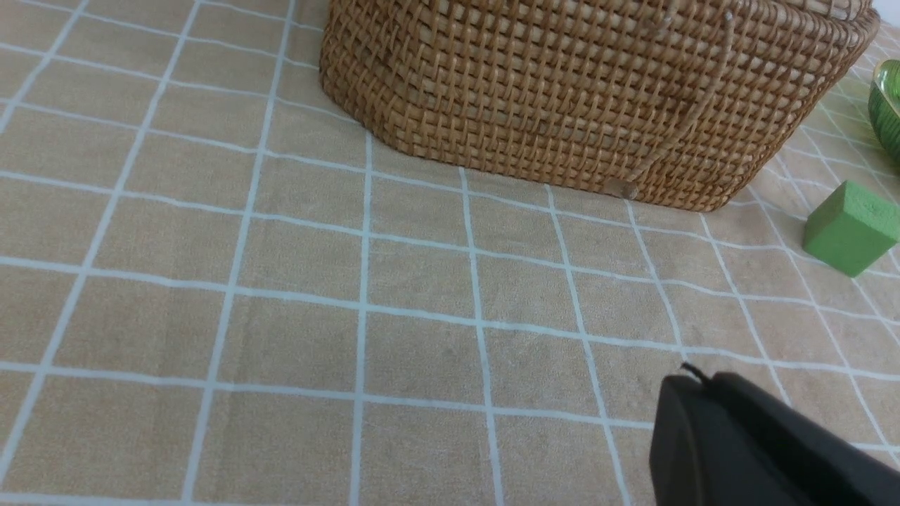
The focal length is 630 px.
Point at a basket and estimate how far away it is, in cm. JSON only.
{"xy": [562, 91], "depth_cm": 28.2}
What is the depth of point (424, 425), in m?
0.22
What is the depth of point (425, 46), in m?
0.27
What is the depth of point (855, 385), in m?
0.32
